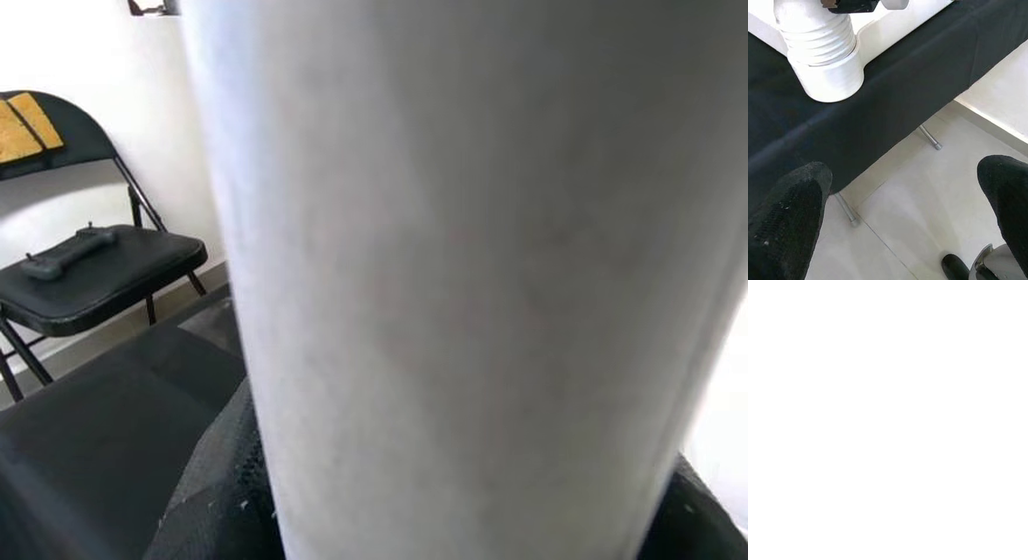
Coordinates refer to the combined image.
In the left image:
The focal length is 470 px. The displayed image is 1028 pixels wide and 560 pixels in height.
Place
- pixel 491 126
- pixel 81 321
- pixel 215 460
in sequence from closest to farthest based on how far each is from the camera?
pixel 491 126
pixel 215 460
pixel 81 321

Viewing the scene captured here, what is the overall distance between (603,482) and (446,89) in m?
0.05

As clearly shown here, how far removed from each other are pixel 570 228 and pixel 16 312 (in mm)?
1177

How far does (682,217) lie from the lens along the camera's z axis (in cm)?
5.0

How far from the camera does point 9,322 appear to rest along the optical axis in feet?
3.37

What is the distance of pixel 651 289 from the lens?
52 millimetres

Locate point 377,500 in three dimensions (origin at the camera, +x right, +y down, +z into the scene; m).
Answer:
(0.000, 0.030, 0.062)

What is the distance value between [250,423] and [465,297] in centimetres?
4.0

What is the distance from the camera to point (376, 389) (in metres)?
0.06

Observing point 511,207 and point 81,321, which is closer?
point 511,207

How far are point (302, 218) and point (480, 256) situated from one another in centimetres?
2.0

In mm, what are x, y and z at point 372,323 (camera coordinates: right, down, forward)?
(0, 5, 54)

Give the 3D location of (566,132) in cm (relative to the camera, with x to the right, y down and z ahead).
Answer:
(1.9, -1.4, 4.6)

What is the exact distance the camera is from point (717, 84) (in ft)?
0.15

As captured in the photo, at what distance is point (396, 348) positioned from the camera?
2.14 inches

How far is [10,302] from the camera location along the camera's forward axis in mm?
970

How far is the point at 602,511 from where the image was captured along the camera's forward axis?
0.06 meters

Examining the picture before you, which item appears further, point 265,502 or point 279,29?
point 265,502

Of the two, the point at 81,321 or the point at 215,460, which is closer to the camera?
the point at 215,460

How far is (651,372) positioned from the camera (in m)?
0.06

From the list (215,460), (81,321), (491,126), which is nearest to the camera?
(491,126)

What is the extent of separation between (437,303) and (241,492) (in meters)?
0.04
